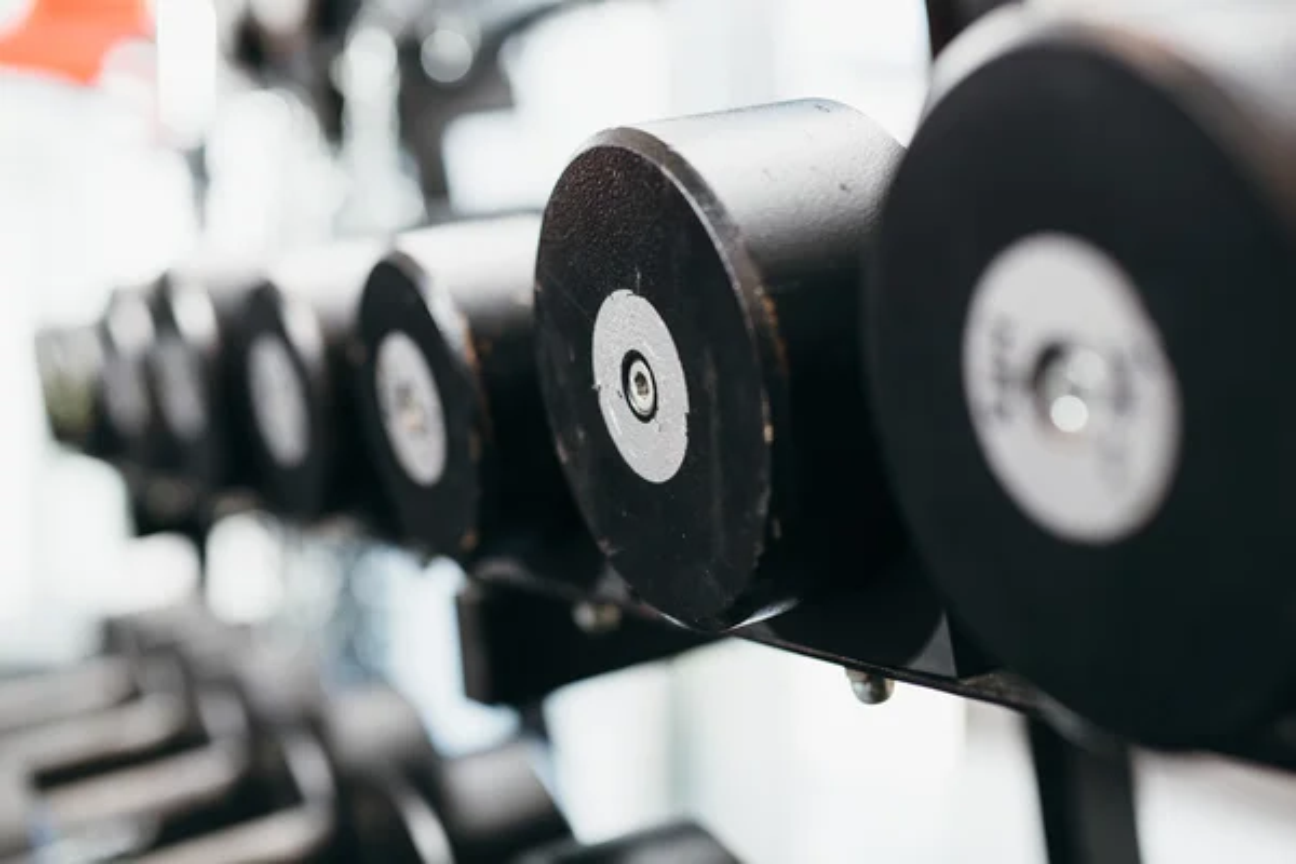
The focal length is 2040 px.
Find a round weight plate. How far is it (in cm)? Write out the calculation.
Pixel: (657, 381)
Edges: (605, 135), (709, 627)
Size in the image = √((709 − 605)² + (627 − 135)²) = 503 px
True size ≈ 13.4 cm
Depth = focal length × true size ÷ size in the image = 2040 × 13.4 ÷ 503 = 54.3 cm
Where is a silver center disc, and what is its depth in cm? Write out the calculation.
Pixel: (1070, 389)
Edges: (1029, 238), (1113, 541)
Size in the image = √((1113 − 1029)² + (541 − 238)²) = 314 px
True size ≈ 6.5 cm
Depth = focal length × true size ÷ size in the image = 2040 × 6.5 ÷ 314 = 42.2 cm
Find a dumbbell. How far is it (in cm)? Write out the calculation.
Pixel: (718, 357)
Edges: (709, 115), (731, 625)
Size in the image = √((731 − 709)² + (625 − 115)²) = 510 px
True size ≈ 13.2 cm
Depth = focal length × true size ÷ size in the image = 2040 × 13.2 ÷ 510 = 52.8 cm
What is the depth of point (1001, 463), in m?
0.440
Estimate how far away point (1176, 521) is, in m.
0.406
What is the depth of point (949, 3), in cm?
55.9
